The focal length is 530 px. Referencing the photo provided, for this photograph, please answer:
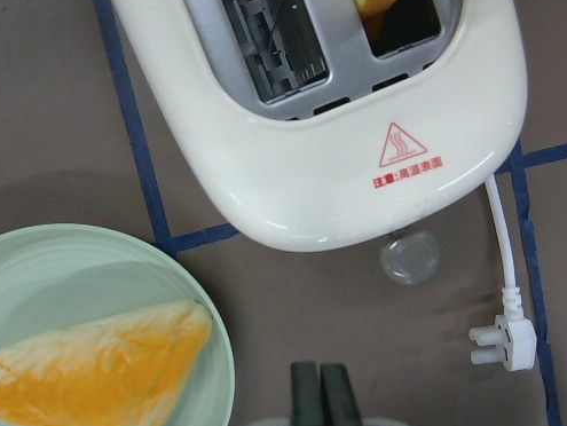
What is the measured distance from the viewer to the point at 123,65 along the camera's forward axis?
0.32m

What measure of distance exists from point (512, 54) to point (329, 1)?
0.218 ft

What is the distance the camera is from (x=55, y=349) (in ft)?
1.00

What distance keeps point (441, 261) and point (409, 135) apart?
0.640ft

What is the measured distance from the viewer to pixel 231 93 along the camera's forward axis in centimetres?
18.2

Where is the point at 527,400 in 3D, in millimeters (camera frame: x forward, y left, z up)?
(379, -174, -133)

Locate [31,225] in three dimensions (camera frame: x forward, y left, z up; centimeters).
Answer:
(32.9, 15.7, -0.7)

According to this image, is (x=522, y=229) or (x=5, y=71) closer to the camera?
(x=5, y=71)

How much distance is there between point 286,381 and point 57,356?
0.15m

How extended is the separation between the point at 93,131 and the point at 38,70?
1.87 inches

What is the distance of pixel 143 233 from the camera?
33.7 cm

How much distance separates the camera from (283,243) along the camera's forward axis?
7.61 inches

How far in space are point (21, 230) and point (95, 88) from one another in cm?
9.5

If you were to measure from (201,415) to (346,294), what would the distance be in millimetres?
123

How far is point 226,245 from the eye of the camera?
343mm

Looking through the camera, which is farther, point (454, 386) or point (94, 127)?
point (454, 386)

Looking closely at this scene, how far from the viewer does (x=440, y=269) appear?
35.9 centimetres

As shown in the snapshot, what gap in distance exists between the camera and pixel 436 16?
0.602 feet

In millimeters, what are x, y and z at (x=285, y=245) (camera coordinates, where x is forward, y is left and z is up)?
(194, -1, -12)

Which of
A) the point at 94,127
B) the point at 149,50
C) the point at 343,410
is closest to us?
the point at 343,410

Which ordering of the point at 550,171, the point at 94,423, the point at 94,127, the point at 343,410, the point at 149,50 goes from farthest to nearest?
the point at 550,171
the point at 94,127
the point at 94,423
the point at 149,50
the point at 343,410

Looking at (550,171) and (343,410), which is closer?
(343,410)

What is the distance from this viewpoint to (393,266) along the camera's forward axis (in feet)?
0.71
